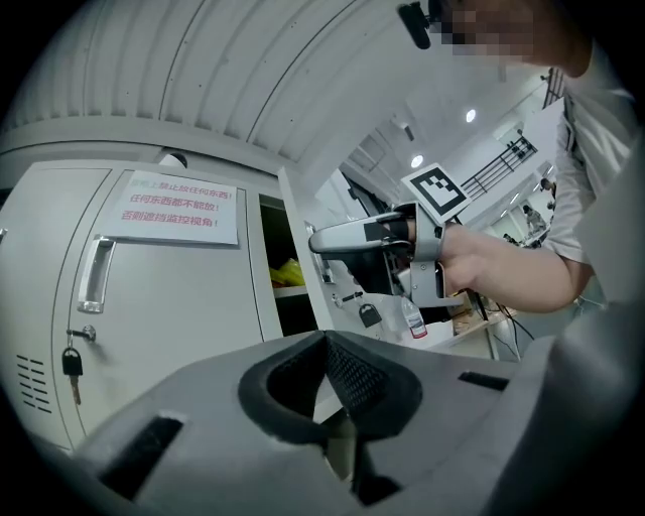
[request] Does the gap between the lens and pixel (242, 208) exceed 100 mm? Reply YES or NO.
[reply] YES
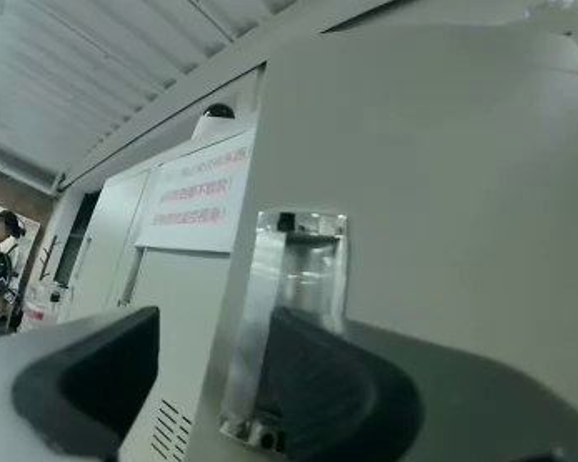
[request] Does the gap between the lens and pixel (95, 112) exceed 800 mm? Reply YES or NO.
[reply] YES
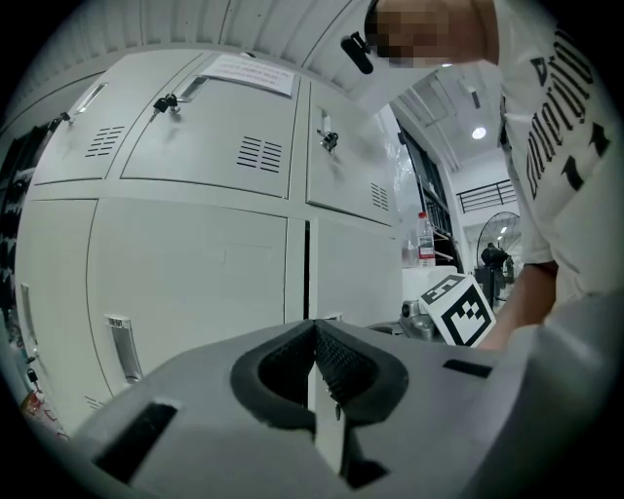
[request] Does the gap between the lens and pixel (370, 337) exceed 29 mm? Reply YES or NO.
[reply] YES
